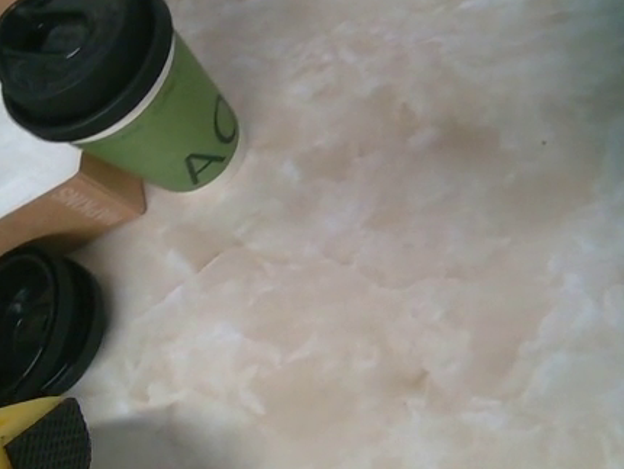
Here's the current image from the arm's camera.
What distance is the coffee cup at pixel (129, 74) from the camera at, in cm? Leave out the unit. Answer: 25.1
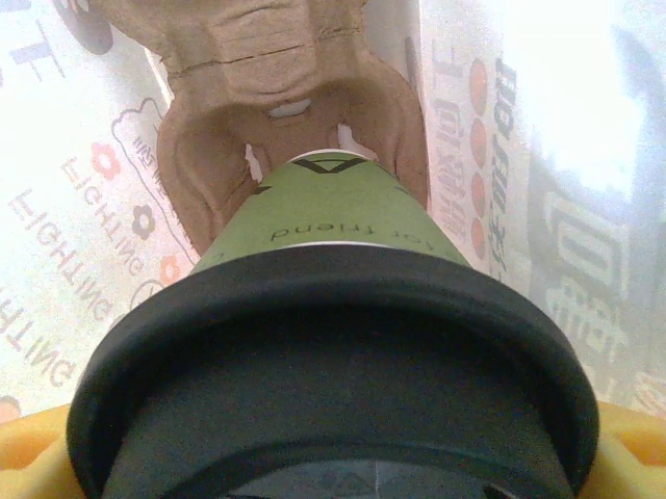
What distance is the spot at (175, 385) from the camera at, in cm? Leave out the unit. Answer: 6.1
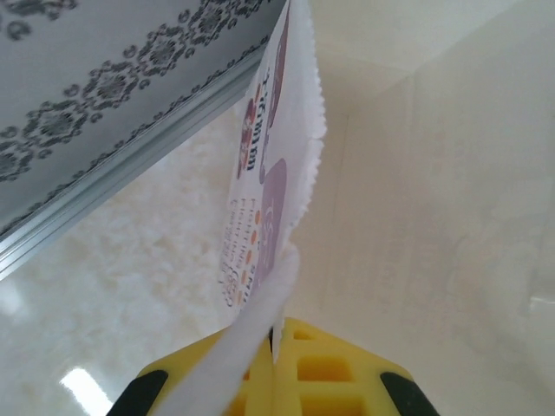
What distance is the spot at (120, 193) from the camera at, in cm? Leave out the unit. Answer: 37.3
